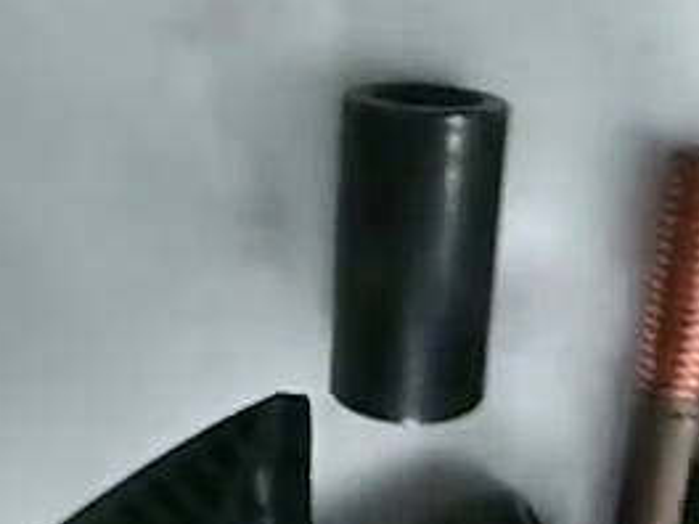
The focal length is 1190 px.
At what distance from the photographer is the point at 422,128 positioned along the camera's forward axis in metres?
0.12

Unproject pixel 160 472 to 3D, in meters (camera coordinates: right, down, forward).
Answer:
(-0.019, 0.021, 0.118)

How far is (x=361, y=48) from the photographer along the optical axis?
0.13 meters

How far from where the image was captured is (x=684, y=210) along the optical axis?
0.13 meters

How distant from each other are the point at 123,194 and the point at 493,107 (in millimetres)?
45

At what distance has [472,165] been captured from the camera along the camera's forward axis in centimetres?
12.2

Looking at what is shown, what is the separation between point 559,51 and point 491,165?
2.0cm

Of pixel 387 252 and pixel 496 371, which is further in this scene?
pixel 496 371

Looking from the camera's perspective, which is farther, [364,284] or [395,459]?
[395,459]

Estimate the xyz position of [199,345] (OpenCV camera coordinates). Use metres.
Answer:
(-0.018, 0.010, 0.145)

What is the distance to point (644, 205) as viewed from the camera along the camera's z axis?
13.9 cm

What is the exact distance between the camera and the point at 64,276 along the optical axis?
5.59 inches

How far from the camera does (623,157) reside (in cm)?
13.8

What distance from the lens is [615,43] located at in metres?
0.13

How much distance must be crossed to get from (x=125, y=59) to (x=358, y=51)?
0.03 meters

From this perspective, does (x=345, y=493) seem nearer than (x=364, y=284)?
No

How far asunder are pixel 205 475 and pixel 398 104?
4.2 cm

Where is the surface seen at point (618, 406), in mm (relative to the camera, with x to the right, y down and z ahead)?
(33, 18, 147)

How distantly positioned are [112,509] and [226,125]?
46 mm

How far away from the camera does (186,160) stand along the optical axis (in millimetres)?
138

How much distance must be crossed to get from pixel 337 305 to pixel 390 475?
0.095 ft
